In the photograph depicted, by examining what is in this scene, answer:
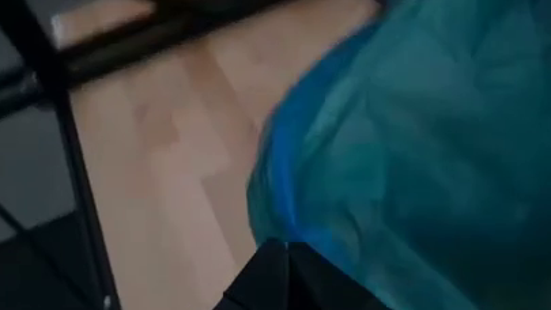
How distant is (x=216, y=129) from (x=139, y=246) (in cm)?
16.5

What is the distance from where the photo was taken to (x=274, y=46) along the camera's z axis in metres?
0.60

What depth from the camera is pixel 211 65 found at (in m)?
0.59

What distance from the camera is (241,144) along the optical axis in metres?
0.51

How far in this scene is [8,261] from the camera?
117.4 centimetres

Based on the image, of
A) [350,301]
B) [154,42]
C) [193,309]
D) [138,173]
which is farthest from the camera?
[154,42]

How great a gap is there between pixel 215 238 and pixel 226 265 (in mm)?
32

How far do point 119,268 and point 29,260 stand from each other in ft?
3.02

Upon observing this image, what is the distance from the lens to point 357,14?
0.62 metres

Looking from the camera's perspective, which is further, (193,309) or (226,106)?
(226,106)

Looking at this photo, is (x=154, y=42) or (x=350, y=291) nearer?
(x=350, y=291)

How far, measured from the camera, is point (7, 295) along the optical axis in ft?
3.65

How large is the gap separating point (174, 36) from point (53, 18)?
229 mm

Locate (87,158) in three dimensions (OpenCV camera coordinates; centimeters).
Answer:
(-22.9, 0.4, 52.1)

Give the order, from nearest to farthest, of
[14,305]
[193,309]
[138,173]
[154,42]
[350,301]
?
[350,301] < [193,309] < [138,173] < [154,42] < [14,305]

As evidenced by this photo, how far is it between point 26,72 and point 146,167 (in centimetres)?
23.2

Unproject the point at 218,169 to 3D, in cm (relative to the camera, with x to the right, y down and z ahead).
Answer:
(-6.5, 1.6, 49.3)

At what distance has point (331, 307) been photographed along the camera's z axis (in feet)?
0.23

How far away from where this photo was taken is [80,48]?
61.2cm

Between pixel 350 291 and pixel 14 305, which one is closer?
pixel 350 291

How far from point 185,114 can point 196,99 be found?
26 millimetres

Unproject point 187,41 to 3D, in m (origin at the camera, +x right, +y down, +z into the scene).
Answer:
(-0.126, -0.159, 0.626)

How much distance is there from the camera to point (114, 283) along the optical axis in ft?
1.39
